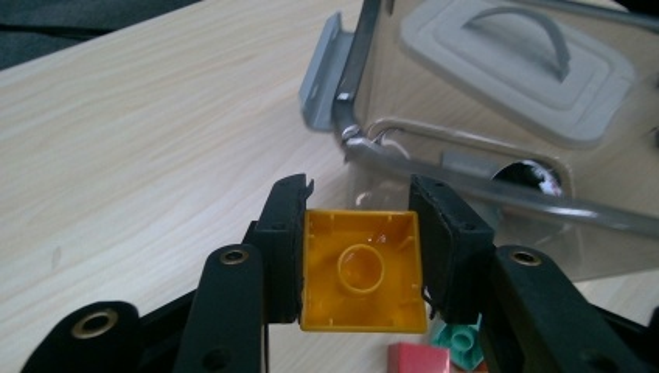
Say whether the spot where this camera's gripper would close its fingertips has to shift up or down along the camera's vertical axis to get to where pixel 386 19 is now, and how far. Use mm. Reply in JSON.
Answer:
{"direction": "up", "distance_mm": 125}

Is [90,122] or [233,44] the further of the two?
[233,44]

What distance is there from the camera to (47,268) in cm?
24.4

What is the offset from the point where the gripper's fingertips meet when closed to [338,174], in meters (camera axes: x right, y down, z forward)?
(-0.002, -0.018, 0.184)

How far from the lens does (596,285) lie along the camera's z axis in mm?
264

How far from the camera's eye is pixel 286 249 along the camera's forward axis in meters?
0.078

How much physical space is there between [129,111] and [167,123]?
4.0cm

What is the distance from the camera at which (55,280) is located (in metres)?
0.240

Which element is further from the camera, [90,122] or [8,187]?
[90,122]

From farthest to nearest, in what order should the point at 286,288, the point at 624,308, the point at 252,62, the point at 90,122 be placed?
the point at 252,62 > the point at 90,122 > the point at 624,308 > the point at 286,288

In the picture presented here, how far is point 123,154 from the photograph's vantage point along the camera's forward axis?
29.2cm

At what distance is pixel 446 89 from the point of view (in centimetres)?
35.5

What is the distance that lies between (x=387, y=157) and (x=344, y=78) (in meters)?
0.052

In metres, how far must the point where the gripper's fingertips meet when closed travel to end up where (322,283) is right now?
0.030

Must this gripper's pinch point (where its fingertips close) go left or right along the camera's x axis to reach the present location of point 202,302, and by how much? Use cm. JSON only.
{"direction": "left", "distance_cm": 3.2}

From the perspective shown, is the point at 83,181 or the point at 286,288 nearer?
the point at 286,288

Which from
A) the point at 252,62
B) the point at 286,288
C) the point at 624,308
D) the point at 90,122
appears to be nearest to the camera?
the point at 286,288

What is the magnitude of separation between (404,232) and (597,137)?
12.94 inches

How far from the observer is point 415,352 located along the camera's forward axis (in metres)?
0.205

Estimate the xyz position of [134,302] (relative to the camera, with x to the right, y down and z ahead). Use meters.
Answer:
(-0.138, 0.082, 0.237)

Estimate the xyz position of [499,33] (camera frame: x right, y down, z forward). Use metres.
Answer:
(0.201, -0.181, 0.395)

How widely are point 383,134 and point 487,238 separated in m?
0.250

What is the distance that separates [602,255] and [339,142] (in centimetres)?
18.8

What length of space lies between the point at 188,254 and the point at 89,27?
4.810 feet

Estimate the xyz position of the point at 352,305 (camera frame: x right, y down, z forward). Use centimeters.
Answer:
(0.6, 3.2, 9.1)

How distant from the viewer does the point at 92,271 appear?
24.5cm

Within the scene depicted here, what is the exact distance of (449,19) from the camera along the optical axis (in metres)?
0.400
